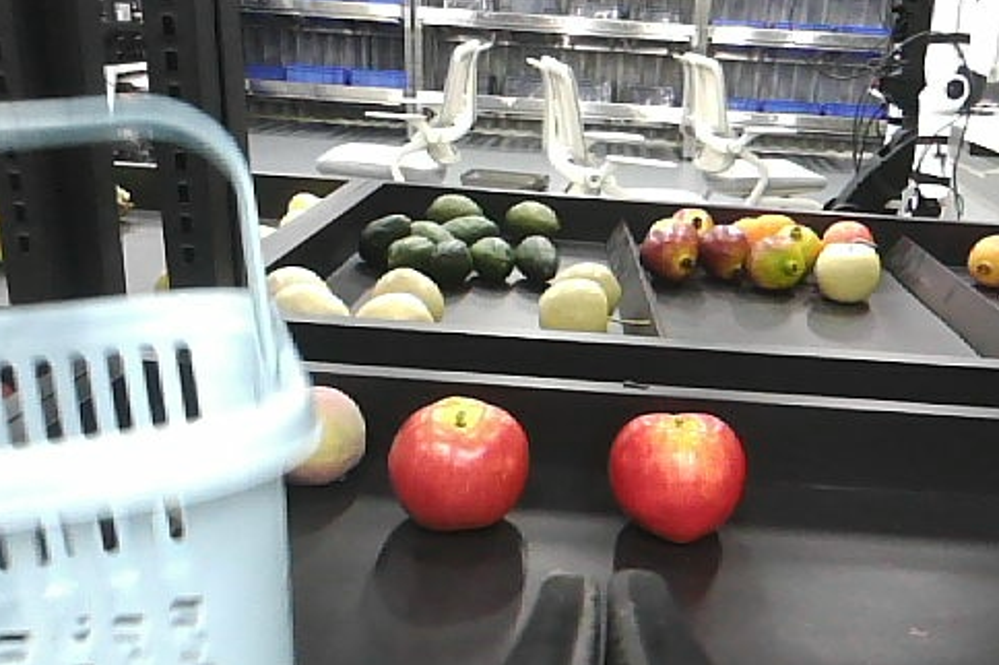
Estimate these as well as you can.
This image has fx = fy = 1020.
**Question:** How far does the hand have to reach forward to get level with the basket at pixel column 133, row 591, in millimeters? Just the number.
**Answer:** 195

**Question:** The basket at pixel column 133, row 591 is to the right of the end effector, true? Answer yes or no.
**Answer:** no

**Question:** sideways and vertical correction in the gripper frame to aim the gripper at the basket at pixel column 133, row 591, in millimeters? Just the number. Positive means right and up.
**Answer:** [-152, -112]

